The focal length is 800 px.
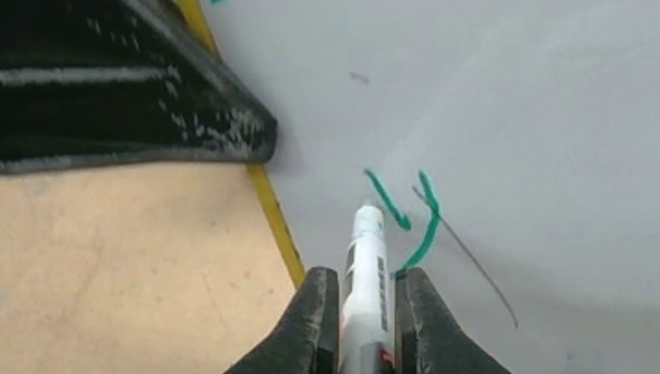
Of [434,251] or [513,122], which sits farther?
[434,251]

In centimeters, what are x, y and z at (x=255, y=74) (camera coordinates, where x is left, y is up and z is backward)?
(1.9, 2.9, -21.1)

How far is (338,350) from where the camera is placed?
0.120 metres

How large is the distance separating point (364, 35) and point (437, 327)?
9.2 cm

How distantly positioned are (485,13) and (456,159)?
4.2 centimetres

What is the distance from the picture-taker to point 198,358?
1.082ft

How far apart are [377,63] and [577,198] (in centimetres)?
5.9

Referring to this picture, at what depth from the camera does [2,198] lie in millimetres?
436

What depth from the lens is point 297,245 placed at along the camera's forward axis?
0.819ft

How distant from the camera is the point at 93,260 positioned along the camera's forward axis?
384 millimetres

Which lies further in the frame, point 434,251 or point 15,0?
point 434,251

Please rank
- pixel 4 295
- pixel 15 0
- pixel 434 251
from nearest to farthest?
pixel 15 0 < pixel 434 251 < pixel 4 295

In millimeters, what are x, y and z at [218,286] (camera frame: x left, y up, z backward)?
(47, -43, -346)

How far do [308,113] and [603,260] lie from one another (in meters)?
0.085

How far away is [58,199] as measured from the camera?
0.417m

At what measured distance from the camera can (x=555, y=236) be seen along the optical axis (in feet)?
0.667

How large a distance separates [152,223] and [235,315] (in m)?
0.074

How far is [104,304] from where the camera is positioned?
0.366 meters

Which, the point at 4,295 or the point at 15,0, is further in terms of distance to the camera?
the point at 4,295

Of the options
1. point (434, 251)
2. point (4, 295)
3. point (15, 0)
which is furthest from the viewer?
point (4, 295)

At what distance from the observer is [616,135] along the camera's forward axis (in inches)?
6.99

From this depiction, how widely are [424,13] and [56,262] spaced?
27.4 cm

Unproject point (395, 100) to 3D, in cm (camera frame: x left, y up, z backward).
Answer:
(-1.6, 2.1, -19.8)
